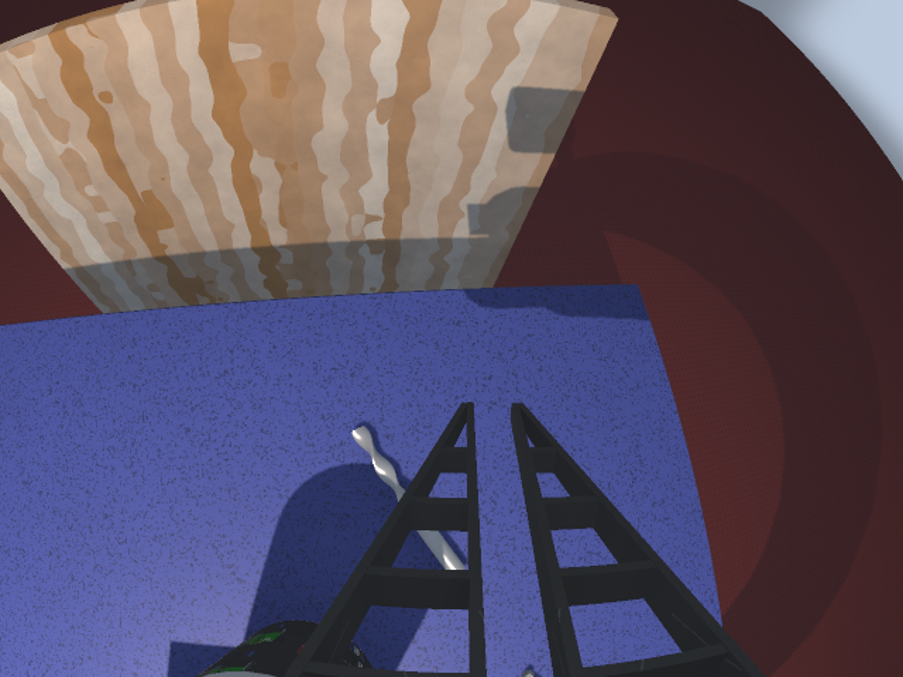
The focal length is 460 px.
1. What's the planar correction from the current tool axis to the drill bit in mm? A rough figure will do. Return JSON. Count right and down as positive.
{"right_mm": -44, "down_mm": 88}
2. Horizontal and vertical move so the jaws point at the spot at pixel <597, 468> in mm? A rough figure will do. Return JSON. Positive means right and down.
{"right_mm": 72, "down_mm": 102}
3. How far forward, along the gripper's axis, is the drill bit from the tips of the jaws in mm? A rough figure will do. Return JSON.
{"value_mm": 91}
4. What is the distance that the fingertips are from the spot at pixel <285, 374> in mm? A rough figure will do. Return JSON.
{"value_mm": 171}
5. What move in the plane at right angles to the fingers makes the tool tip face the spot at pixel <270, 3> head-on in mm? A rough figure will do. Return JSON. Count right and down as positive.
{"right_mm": -148, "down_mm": -205}
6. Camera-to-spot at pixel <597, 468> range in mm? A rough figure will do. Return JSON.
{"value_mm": 259}
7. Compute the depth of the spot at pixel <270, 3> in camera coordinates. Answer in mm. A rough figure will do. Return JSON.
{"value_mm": 254}
